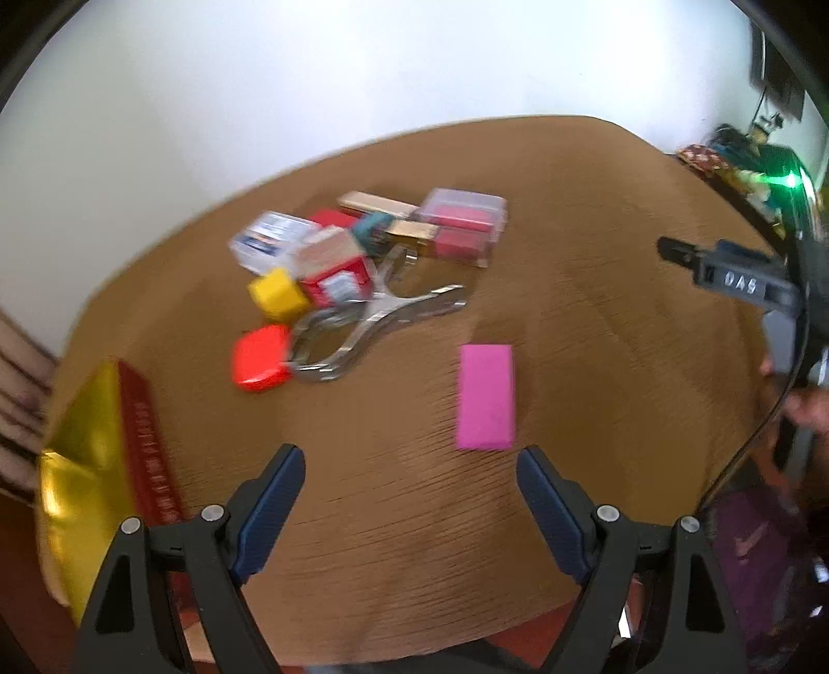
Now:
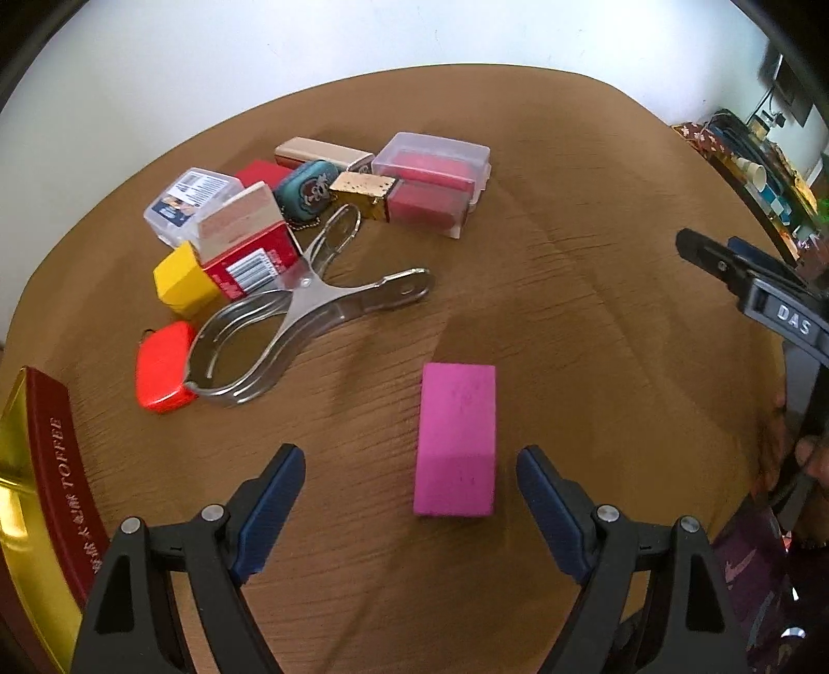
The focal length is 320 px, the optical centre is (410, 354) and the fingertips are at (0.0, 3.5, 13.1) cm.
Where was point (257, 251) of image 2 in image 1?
[342, 274]
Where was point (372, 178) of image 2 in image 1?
[420, 225]
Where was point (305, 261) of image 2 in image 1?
[377, 282]
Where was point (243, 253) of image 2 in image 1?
[332, 275]
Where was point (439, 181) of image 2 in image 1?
[467, 226]
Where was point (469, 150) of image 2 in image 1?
[490, 201]
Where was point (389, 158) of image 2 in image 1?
[430, 210]
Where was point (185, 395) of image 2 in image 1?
[278, 378]
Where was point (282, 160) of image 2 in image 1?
[344, 209]
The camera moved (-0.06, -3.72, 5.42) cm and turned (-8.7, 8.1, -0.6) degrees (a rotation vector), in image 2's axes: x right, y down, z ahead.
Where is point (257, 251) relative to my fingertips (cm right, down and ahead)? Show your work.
In image 1: (342, 274)
Lens distortion: too large to triangulate
Depth ≈ 14.2 cm
Right of the camera ≈ -7.7 cm
Down from the camera ≈ -5.2 cm
Offset = (right, down, depth) - fingertips = (-7.7, -5.2, 14.2) - (0.0, 3.5, 13.1) = (-7.7, -8.7, 1.1) cm
Between the fingers? no
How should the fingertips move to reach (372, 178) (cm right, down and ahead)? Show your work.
In image 1: (420, 225)
Lens distortion: too large to triangulate
Depth ≈ 17.3 cm
Right of the camera ≈ -2.3 cm
Down from the camera ≈ -10.8 cm
Offset = (right, down, depth) - fingertips = (-2.3, -10.8, 17.3) - (0.0, 3.5, 13.1) = (-2.3, -14.3, 4.2) cm
Between the fingers? no
